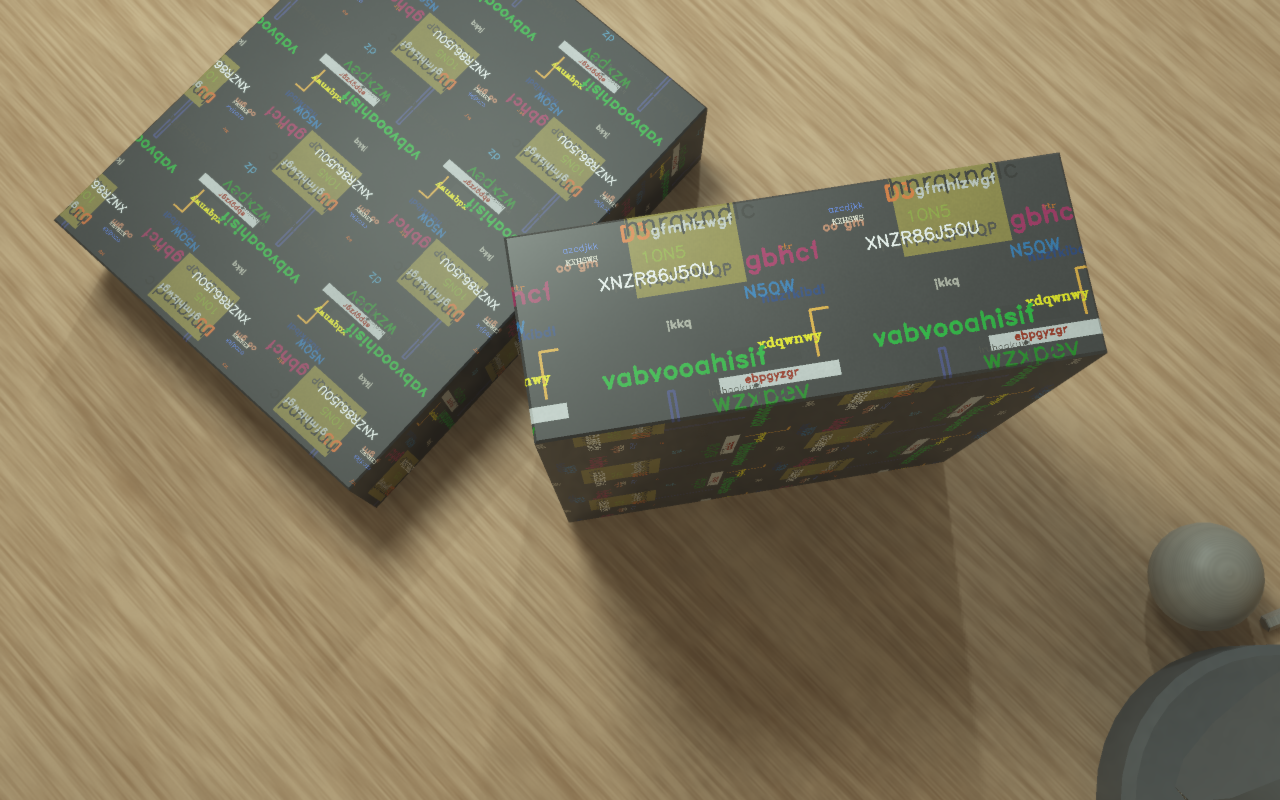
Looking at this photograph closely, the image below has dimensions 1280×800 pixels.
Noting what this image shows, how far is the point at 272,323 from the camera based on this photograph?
1.658 ft

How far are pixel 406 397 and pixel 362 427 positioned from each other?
2.0 cm

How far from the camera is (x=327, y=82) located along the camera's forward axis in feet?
1.72

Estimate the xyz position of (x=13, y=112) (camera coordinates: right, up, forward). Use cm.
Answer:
(-27.7, 12.7, 58.1)

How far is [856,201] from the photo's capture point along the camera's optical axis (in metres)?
0.37

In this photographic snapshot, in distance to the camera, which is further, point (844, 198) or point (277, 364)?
point (277, 364)

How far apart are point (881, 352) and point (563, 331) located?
0.286 feet

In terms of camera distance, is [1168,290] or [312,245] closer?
[312,245]

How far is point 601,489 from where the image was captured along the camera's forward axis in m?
0.46

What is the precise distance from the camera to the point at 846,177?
57.7cm

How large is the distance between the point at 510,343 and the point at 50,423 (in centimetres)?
19.9

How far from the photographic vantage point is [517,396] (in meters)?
0.56

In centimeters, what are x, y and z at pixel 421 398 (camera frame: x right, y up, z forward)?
(-8.3, 0.1, 50.0)

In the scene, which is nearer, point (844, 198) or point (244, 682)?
point (844, 198)

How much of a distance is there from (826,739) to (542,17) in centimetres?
31.3

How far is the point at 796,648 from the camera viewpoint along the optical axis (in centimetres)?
53.6

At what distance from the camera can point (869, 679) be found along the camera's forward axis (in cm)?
53.4
